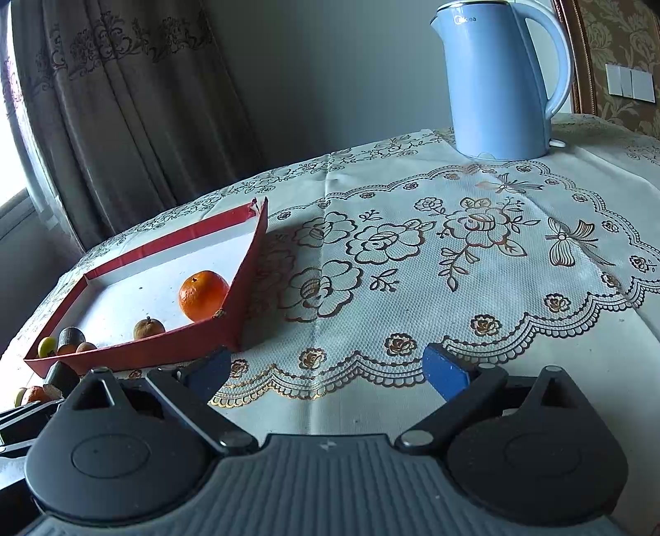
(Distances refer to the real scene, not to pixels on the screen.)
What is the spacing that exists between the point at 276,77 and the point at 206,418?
127.7 cm

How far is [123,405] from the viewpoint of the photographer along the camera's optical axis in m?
0.06

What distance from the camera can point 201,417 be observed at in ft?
0.21

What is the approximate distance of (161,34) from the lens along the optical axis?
80.3 cm

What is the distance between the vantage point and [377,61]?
0.85 metres

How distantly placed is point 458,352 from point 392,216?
6.98 inches

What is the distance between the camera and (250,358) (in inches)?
7.75

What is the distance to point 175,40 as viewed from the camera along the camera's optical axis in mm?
845

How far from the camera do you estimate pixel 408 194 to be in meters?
0.33

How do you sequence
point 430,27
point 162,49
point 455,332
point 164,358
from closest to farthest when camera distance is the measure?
point 455,332 → point 164,358 → point 430,27 → point 162,49

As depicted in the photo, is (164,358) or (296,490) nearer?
(296,490)

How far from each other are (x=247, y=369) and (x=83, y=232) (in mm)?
829

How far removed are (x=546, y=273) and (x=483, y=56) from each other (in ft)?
0.99

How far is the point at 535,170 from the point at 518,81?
0.12 metres

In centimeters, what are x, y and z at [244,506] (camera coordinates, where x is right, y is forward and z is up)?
(-1.3, 3.8, -3.7)

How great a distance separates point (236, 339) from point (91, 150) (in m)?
0.85

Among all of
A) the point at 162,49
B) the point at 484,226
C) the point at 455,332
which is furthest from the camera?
the point at 162,49

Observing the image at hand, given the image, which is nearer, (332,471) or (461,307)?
(332,471)

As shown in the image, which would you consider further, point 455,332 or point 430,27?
point 430,27

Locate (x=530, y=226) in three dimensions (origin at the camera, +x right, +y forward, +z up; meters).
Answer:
(0.172, 0.218, 0.041)

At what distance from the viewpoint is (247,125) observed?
1.20 meters

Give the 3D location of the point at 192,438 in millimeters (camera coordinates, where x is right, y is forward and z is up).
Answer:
(-28, 54, -35)

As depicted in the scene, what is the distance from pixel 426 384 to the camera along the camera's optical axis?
0.15 meters
